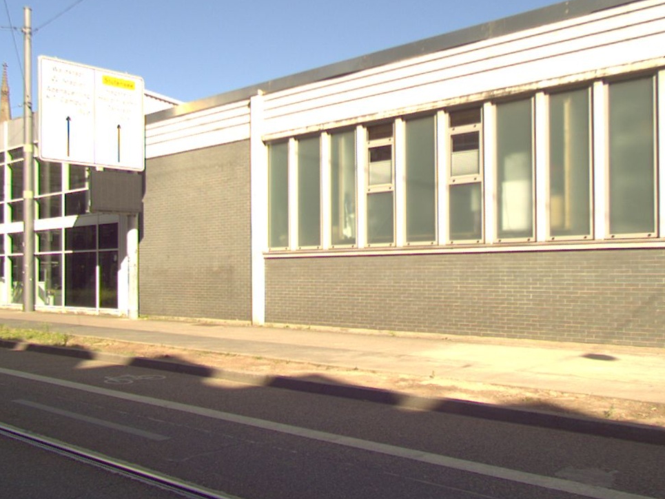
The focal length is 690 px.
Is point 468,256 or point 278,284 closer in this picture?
point 468,256

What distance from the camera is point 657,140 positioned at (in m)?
11.2

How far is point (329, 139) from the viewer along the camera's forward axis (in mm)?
15690

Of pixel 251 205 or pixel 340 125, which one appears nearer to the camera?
pixel 340 125

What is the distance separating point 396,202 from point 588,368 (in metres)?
5.72

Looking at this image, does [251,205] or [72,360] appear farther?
[251,205]

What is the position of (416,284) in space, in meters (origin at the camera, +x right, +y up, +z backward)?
(1.70, -0.68, -14.00)

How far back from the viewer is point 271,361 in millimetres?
11152

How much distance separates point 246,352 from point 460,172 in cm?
535

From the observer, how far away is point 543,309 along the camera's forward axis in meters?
12.3

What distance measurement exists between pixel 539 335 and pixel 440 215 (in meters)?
2.99

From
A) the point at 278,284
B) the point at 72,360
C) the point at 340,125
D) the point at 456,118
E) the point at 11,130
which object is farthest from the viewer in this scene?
the point at 11,130

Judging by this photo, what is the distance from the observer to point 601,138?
1169 centimetres

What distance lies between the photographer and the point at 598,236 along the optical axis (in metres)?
11.7

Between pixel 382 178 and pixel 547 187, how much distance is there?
3.71 meters

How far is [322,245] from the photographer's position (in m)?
15.7

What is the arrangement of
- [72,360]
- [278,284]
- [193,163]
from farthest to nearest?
[193,163] > [278,284] > [72,360]

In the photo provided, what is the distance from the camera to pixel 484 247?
13.0 meters

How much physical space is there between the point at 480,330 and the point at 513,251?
1599 millimetres

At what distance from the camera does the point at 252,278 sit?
17197 mm

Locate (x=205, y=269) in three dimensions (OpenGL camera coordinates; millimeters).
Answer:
(-3442, -528, -18402)

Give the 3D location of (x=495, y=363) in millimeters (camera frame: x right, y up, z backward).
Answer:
(2519, -1711, -10657)

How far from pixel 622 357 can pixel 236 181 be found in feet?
33.6
